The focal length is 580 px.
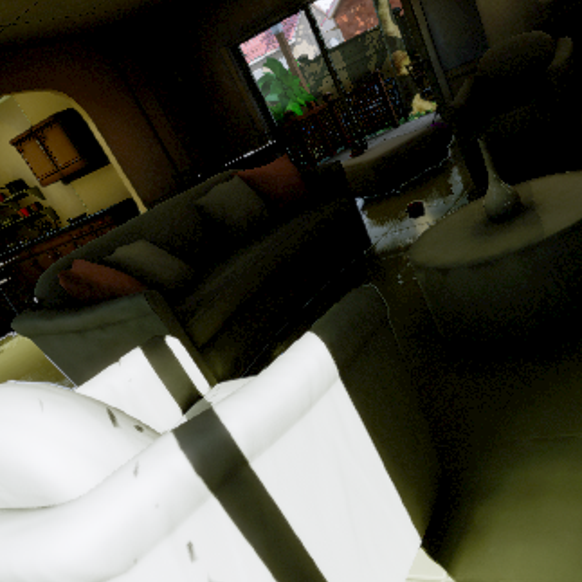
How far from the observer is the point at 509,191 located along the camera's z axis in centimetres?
226

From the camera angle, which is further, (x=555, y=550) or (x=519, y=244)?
(x=519, y=244)

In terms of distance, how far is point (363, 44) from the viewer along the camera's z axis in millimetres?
16629

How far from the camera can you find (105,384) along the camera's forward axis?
1.60m

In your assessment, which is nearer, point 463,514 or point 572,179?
point 463,514

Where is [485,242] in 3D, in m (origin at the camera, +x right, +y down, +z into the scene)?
(0.76, -0.19, 2.17)

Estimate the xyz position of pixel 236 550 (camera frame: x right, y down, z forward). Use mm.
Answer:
(-80, 412, 904)

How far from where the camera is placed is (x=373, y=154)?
584cm

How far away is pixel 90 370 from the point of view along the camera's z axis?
9.56ft

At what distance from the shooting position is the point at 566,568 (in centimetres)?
113

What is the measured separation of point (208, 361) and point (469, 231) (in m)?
1.33

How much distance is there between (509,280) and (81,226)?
8648 millimetres

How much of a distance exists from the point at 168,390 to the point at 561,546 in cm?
113

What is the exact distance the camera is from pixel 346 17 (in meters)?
25.1

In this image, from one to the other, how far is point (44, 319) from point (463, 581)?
2213 mm

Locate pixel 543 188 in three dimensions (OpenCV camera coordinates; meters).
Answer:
(1.13, -0.45, 2.45)

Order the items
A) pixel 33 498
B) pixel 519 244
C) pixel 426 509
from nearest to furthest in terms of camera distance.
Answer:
pixel 33 498
pixel 426 509
pixel 519 244

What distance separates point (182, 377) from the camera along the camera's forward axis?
176 centimetres

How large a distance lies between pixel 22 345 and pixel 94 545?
23.1 feet

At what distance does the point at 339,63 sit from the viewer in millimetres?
17207

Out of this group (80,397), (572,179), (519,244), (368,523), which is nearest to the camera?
(80,397)

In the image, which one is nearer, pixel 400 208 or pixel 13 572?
pixel 13 572

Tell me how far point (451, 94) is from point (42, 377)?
18.7 ft
